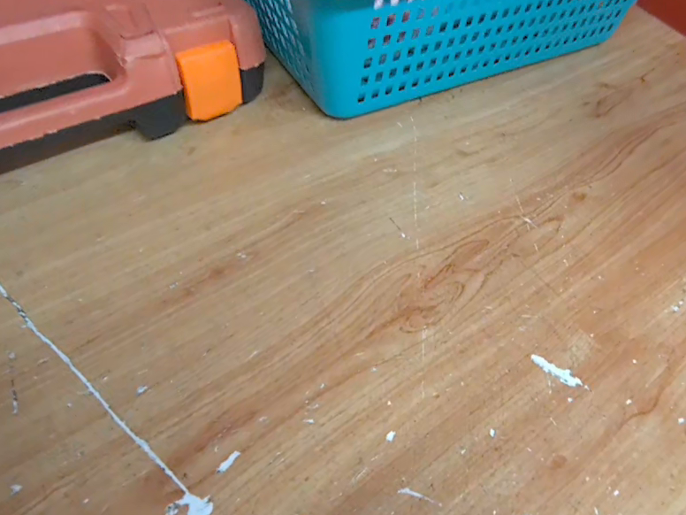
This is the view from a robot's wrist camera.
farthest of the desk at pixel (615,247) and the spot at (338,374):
the desk at pixel (615,247)
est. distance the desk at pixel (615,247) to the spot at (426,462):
7.2 in
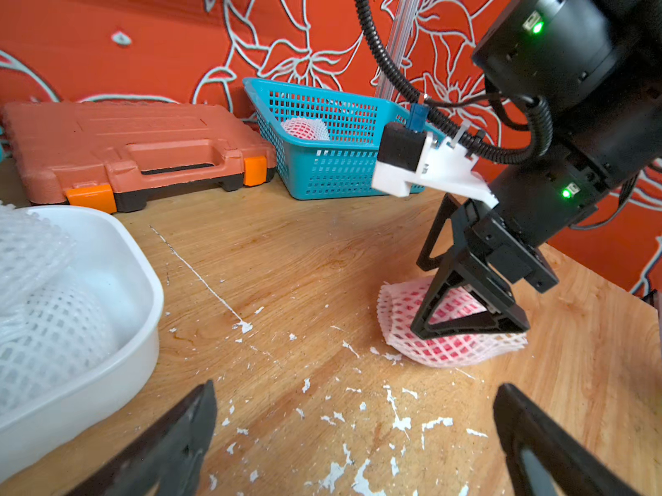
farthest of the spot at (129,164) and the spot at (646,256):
the spot at (646,256)
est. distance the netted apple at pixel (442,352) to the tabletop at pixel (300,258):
7.4 in
